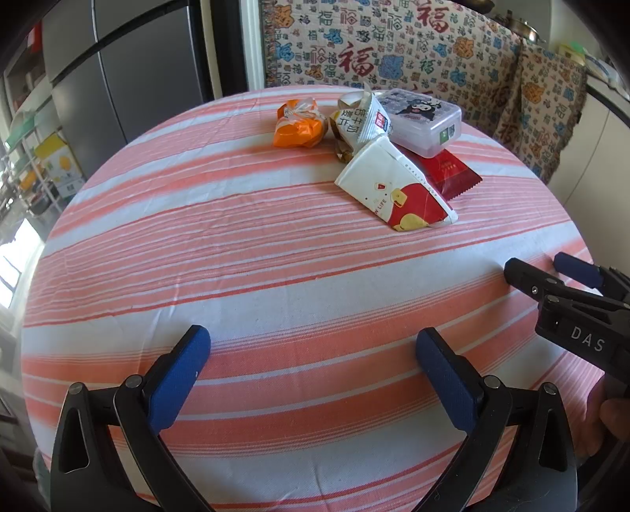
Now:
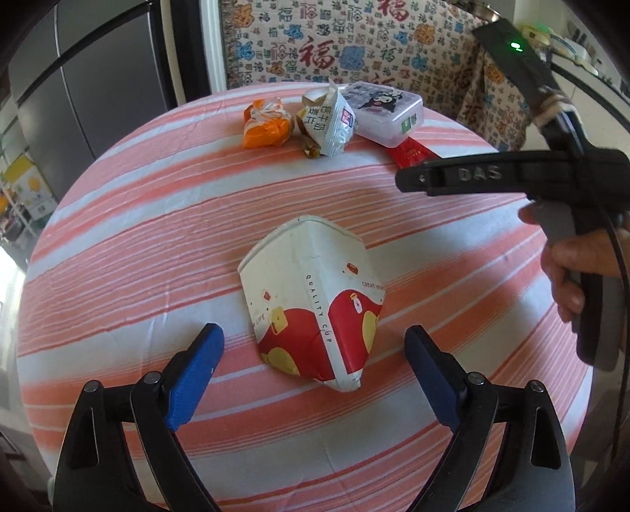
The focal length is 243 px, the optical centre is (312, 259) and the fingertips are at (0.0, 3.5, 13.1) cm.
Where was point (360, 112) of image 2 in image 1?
[398, 118]
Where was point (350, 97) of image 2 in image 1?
[387, 103]
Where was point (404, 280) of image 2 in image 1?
[428, 300]
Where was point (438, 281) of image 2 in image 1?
[463, 304]
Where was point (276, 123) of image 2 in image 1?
[308, 123]
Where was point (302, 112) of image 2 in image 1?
[335, 114]
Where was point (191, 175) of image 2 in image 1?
[218, 168]
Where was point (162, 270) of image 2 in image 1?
[176, 261]
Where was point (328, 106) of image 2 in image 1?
[362, 109]
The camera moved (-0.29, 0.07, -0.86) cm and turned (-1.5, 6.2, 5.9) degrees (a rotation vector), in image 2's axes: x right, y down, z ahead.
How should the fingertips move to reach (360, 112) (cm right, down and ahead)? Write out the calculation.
Match in image 1: (398, 118)
Lens distortion: too large to triangulate
Estimated depth ≈ 18.2 cm
Right of the camera ≈ 4.2 cm
Down from the camera ≈ -12.9 cm
Offset = (right, down, depth) − fingertips = (4.2, -12.9, 18.2) − (0.0, 3.5, 13.1) = (4.2, -16.4, 5.1) cm
Is that point where the fingertips would close? no
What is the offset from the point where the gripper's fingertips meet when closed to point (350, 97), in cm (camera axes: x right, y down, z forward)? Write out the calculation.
Match in image 1: (387, 103)
Lens distortion: too large to triangulate
Estimated depth ≈ 19.9 cm
Right of the camera ≈ 3.8 cm
Down from the camera ≈ -16.0 cm
Offset = (right, down, depth) − fingertips = (3.8, -16.0, 19.9) − (0.0, 3.5, 13.1) = (3.8, -19.5, 6.8) cm
Is that point where the fingertips would close? no
